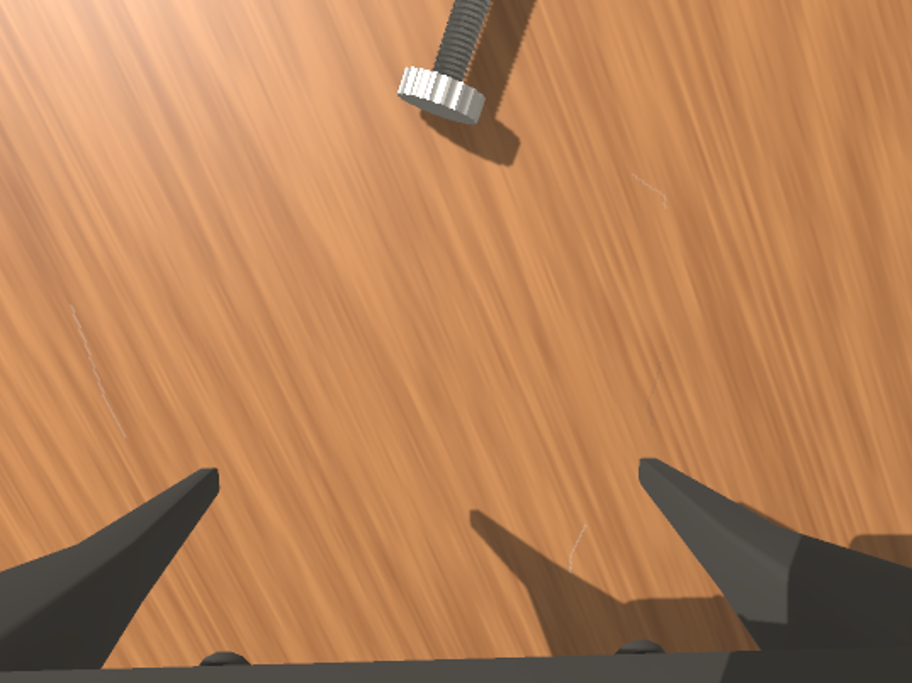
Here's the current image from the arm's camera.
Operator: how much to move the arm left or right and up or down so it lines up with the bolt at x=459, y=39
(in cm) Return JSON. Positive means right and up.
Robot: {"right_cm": 0.8, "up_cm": 9.9}
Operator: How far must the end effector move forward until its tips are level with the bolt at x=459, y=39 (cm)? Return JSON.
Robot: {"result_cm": 5.6}
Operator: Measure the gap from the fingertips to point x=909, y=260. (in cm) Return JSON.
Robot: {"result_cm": 16.8}
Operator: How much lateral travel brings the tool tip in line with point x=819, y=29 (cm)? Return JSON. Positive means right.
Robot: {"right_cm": 11.4}
